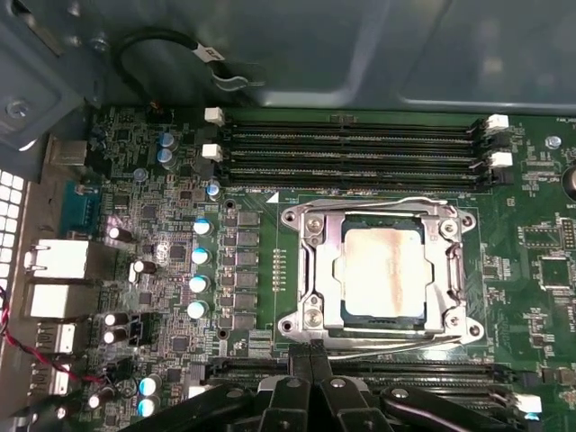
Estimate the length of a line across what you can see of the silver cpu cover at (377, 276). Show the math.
True size: about 8.3 cm
Edge pixels: (298, 278), (464, 274)
Apparent size = sqrt((464 - 298)^2 + (278 - 274)^2) = 166 px
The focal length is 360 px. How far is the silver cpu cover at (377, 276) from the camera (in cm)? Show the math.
Distance from the camera = focal length * true size / apparent size = 360 * 8.3 / 166 = 18.0 cm
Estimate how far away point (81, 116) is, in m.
0.19
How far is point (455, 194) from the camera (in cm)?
19.2
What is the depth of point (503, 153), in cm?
17.7
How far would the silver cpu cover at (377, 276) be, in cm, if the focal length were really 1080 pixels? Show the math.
Distance from the camera = focal length * true size / apparent size = 1080 * 8.3 / 166 = 54.0 cm
